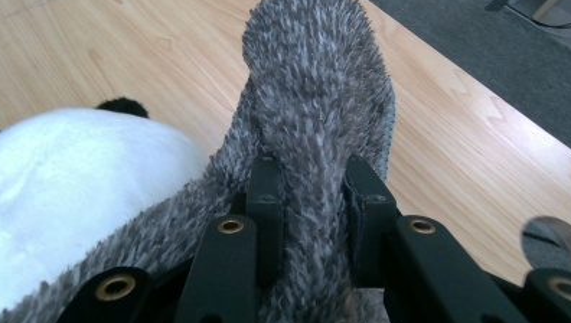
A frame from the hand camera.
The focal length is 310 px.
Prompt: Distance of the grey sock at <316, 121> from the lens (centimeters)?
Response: 9.7

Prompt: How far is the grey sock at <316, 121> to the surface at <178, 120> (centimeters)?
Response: 19.3

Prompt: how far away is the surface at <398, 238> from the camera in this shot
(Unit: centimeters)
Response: 6.9

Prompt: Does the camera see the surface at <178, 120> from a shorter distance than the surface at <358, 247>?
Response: Nope

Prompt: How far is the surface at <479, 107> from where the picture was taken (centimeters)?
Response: 27.5

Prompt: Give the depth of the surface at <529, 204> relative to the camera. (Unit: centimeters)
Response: 24.3

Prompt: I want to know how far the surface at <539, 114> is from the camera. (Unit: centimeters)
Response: 103.6

